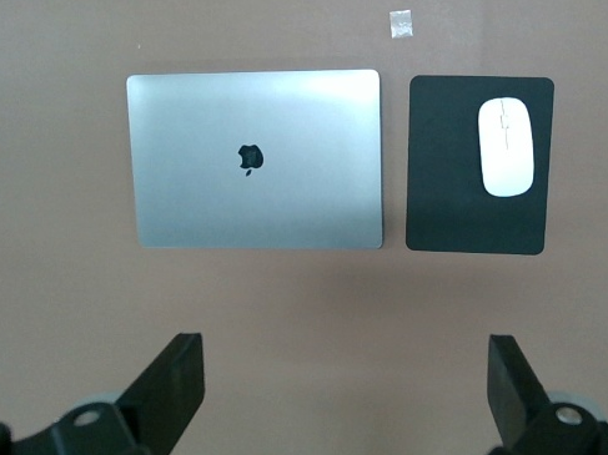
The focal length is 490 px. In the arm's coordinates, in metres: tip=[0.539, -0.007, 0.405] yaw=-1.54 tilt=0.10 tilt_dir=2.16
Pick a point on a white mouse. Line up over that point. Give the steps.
White mouse: pixel (507, 146)
Where the gripper would land: (399, 166)
Offset right in the picture ~ 0.121 m
Offset up in the picture ~ 0.025 m
Picture right, in the arm's axes = (cos(yaw), sin(yaw)) = (cos(-1.54), sin(-1.54)) = (0.031, -1.000)
Picture up, in the arm's axes = (-sin(yaw), cos(yaw)) = (1.000, 0.031)
Move = offset right * picture right + offset up * picture up = 0.121 * (0.031, -1.000) + 0.025 * (1.000, 0.031) = (0.029, -0.120) m
Target = tip + move = (0.539, -0.007) + (0.029, -0.120) = (0.568, -0.127) m
Distance to move = sqrt(0.029**2 + (-0.120)**2) = 0.123 m
Lined up already (within 0.02 m)? 0.123 >= 0.02, so no
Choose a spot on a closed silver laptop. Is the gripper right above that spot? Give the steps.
Closed silver laptop: pixel (255, 160)
Where the gripper would land: (399, 166)
Offset right in the picture ~ -0.171 m
Offset up in the picture ~ 0.009 m
Picture right, in the arm's axes = (cos(yaw), sin(yaw)) = (cos(-1.54), sin(-1.54)) = (0.031, -1.000)
Picture up, in the arm's axes = (-sin(yaw), cos(yaw)) = (1.000, 0.031)
Move = offset right * picture right + offset up * picture up = -0.171 * (0.031, -1.000) + 0.009 * (1.000, 0.031) = (0.004, 0.171) m
Target = tip + move = (0.539, -0.007) + (0.004, 0.171) = (0.543, 0.164) m
Distance to move = sqrt(0.004**2 + 0.171**2) = 0.171 m
Lined up (within 0.02 m)? 0.171 >= 0.02, so no
